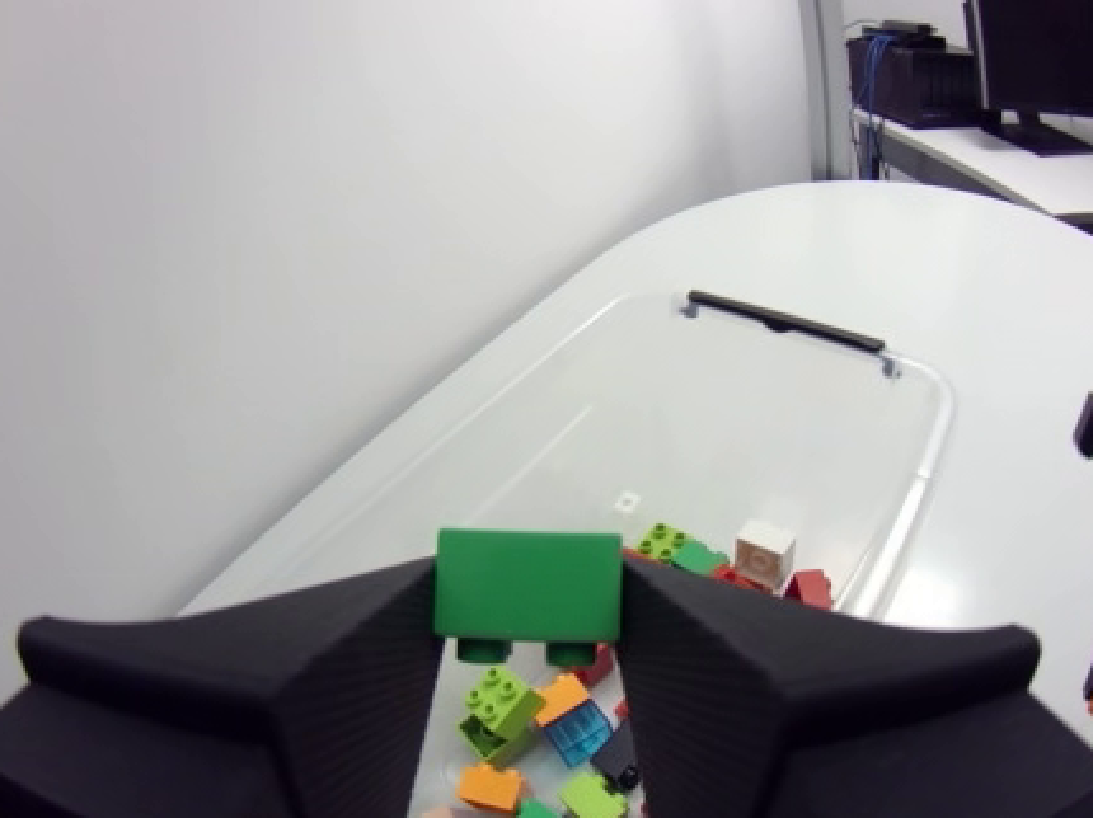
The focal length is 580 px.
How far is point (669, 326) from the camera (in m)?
0.303
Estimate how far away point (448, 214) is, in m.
0.578
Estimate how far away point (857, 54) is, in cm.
101.9
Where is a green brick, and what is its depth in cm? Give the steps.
Pixel: (529, 585)
Opposite edges: (525, 640), (529, 531)
Size in the image = sqrt((529 - 525)^2 + (640 - 531)^2) = 109 px
Real size ≈ 1.8 cm
Distance from the camera = focal length * real size / size in the image = 580 * 1.8 / 109 = 9.6 cm
